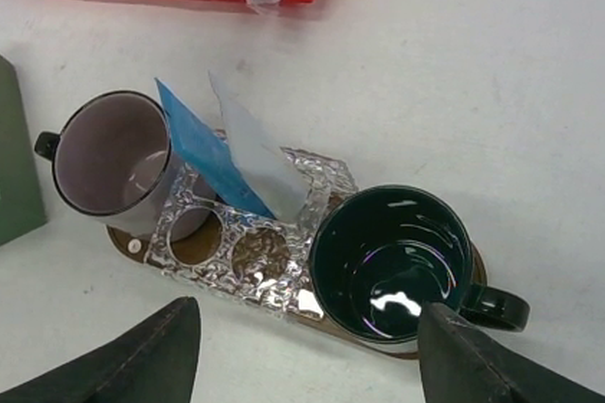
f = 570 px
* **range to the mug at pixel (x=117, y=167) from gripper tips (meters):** 0.33
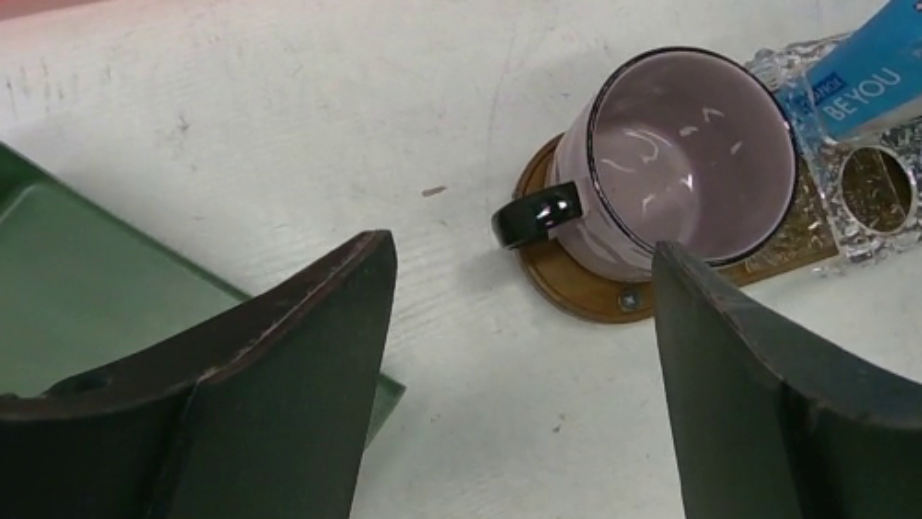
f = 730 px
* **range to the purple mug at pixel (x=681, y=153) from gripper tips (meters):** 0.22
